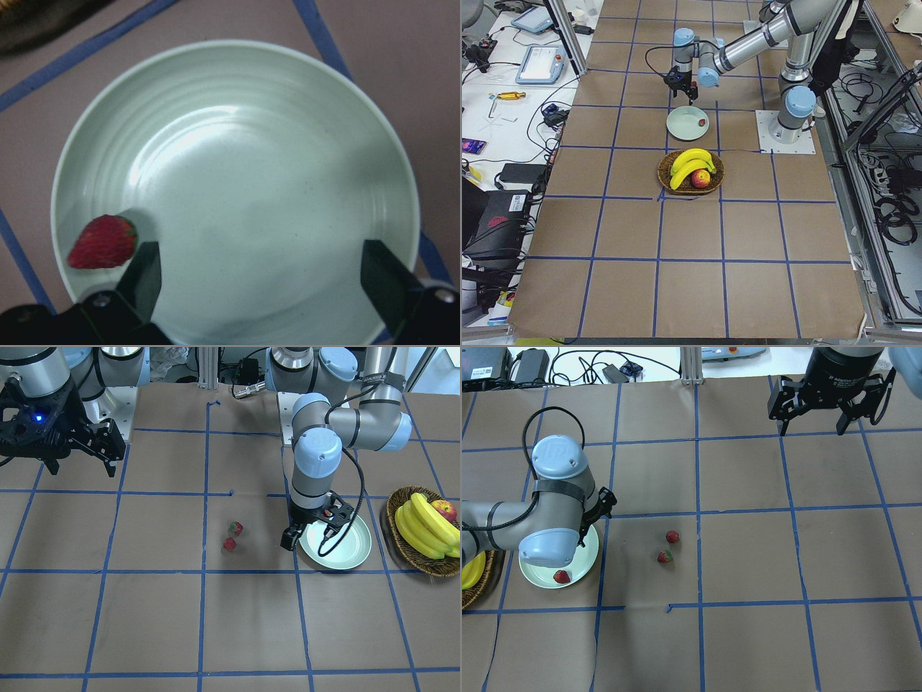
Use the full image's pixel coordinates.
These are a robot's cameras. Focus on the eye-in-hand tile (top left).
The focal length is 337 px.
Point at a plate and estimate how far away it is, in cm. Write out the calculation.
Pixel: (237, 108)
Opposite edges: (51, 192), (417, 192)
Apparent span = 417 - 51 = 366 px
Real span ≈ 19.3 cm
Depth = focal length × real span / apparent span = 337 × 19.3 / 366 = 17.8 cm
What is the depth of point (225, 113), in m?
0.192
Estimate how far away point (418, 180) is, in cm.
18.7
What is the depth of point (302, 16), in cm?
18.7
